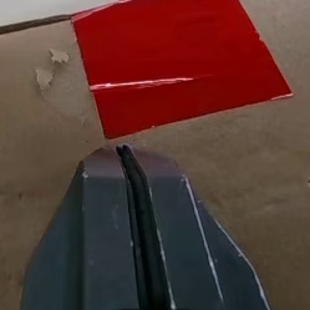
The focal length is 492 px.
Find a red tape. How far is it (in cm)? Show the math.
Pixel: (178, 55)
Endpoints: (87, 77), (259, 35)
Size in the image = sqrt((259 - 87)**2 + (77 - 35)**2) = 177 px
Real size ~ 4.5 cm
Distance = focal length * real size / size in the image = 492 * 4.5 / 177 = 12.5 cm
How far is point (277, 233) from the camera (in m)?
0.093
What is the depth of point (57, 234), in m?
0.068
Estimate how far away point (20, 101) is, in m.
0.123
